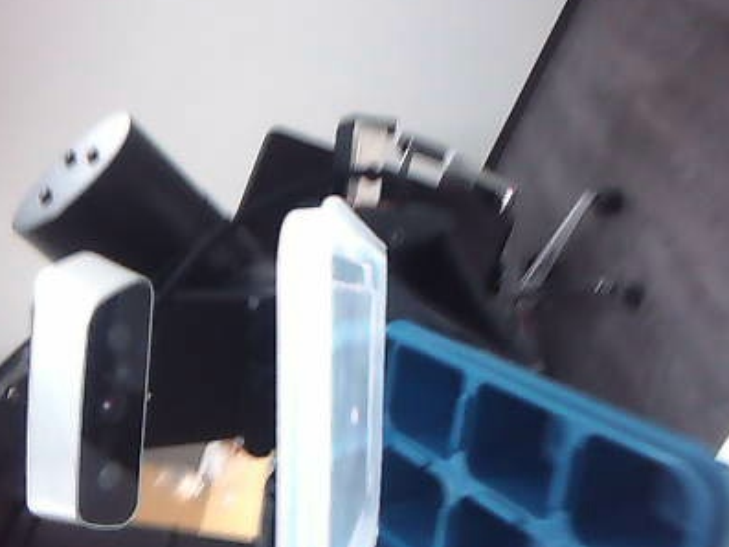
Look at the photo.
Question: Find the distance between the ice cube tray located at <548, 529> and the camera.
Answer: Looks like 16.8 centimetres.

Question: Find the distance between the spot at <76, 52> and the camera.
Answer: Looks like 299.6 centimetres.

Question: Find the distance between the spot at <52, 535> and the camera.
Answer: Looks like 54.8 centimetres.

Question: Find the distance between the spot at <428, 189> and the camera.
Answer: Looks like 196.9 centimetres.

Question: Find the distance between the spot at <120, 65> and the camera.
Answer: Looks like 302.1 centimetres.

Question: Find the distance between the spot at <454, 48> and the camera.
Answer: Looks like 306.0 centimetres.

